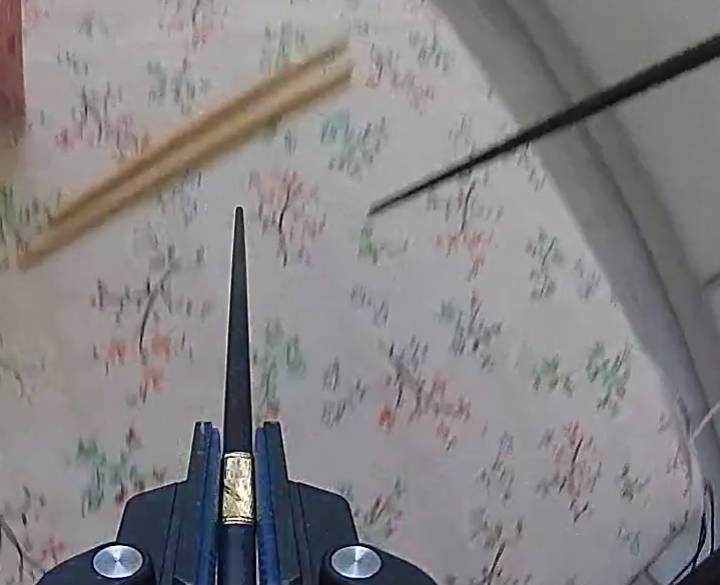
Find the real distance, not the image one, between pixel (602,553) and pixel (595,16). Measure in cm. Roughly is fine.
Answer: about 81 cm
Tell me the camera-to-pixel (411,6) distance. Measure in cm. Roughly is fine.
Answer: about 45 cm
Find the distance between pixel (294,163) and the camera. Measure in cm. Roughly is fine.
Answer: about 34 cm
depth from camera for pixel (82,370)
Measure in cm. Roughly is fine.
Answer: about 24 cm
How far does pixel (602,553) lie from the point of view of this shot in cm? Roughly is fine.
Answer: about 32 cm
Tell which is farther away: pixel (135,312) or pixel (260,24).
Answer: pixel (260,24)
